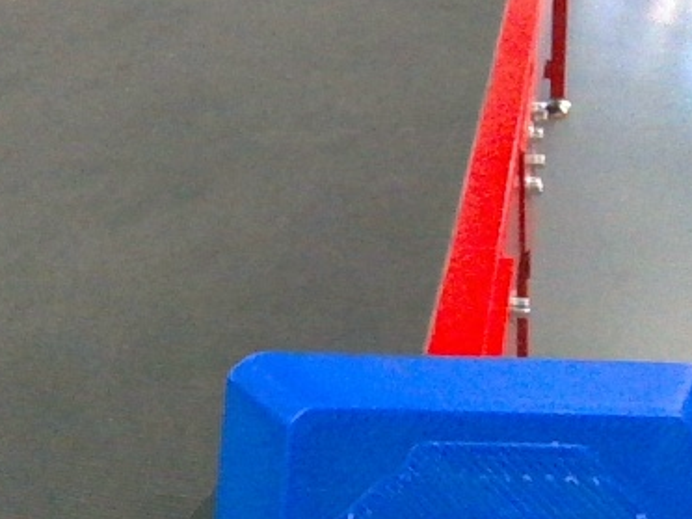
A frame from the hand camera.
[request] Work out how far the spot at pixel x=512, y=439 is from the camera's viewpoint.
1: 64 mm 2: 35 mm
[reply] 1
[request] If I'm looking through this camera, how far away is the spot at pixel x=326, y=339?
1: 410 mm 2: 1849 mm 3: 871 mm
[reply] 1
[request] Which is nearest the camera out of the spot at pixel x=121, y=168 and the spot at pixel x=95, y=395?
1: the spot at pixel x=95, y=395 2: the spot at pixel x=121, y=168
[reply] 1
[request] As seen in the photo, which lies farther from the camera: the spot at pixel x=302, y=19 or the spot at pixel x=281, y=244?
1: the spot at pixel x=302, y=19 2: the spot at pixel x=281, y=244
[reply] 1
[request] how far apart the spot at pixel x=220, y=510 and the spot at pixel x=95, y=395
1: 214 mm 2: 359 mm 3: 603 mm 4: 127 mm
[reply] 2
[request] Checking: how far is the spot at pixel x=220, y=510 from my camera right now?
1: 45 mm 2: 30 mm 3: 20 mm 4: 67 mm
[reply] 4
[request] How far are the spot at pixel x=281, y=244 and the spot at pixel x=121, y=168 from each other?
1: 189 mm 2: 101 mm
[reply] 1
